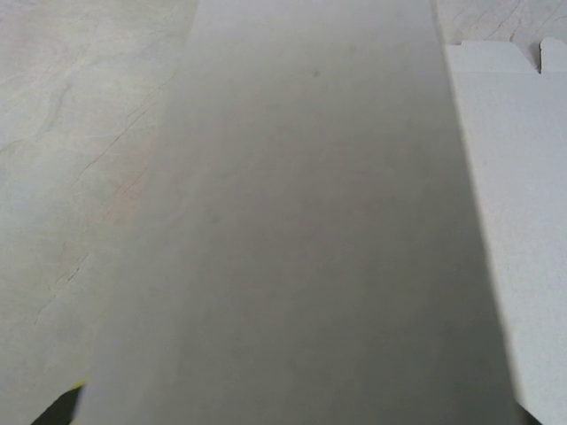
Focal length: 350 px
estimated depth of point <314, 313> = 0.156 meters
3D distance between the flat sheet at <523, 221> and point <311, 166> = 0.110 meters
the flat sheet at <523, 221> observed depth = 0.171 meters
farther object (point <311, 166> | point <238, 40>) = point <238, 40>
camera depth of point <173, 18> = 0.257 meters
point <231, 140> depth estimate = 0.204 meters
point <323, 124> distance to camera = 0.207 meters
